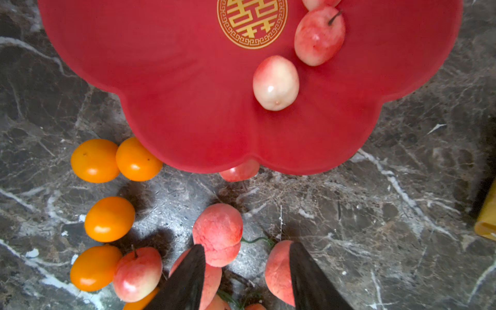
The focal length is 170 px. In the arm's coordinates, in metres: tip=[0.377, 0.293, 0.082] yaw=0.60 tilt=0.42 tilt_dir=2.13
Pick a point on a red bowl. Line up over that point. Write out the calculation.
Red bowl: at (155, 51)
Going straight down, the gripper lands at: (247, 208)
Gap right in the picture ~ -0.070 m
Gap up in the picture ~ 0.121 m
Picture right, in the arm's axes = (cos(yaw), sin(yaw)) = (cos(0.60), sin(0.60)) = (0.825, 0.565)
Picture up, in the arm's axes = (-sin(yaw), cos(yaw)) = (-0.565, 0.825)
Move = gap right * picture right + gap up * picture up = -0.070 * (0.825, 0.565) + 0.121 * (-0.565, 0.825) = (-0.126, 0.060) m
Goal = tip + move = (0.377, 0.293) + (-0.126, 0.060) = (0.251, 0.353) m
Length of the move = sqrt((-0.126)**2 + 0.060**2) = 0.140 m
Lined up to begin with (within 0.02 m)? 0.140 >= 0.02, so no
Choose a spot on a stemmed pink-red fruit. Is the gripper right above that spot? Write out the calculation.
Stemmed pink-red fruit: at (319, 36)
Going straight down, the gripper lands at: (247, 208)
Gap right in the picture ~ 0.050 m
Gap up in the picture ~ 0.127 m
Picture right, in the arm's axes = (cos(yaw), sin(yaw)) = (cos(0.60), sin(0.60)) = (0.825, 0.565)
Picture up, in the arm's axes = (-sin(yaw), cos(yaw)) = (-0.565, 0.825)
Move = gap right * picture right + gap up * picture up = 0.050 * (0.825, 0.565) + 0.127 * (-0.565, 0.825) = (-0.031, 0.133) m
Goal = tip + move = (0.377, 0.293) + (-0.031, 0.133) = (0.346, 0.426) m
Length of the move = sqrt((-0.031)**2 + 0.133**2) = 0.137 m
Lined up (within 0.02 m)? 0.137 >= 0.02, so no
